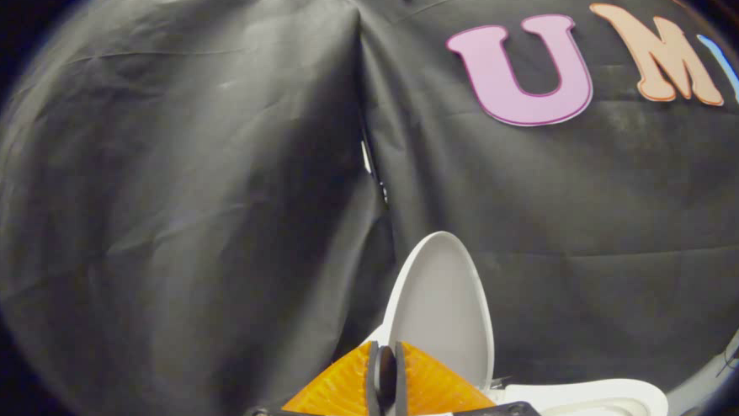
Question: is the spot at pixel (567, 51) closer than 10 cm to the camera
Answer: No

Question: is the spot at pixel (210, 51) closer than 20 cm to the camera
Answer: No

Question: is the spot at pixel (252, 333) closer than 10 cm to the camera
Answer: No

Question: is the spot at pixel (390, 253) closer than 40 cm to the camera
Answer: No

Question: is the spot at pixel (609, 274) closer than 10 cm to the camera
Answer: No

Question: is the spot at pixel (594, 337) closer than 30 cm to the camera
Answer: No

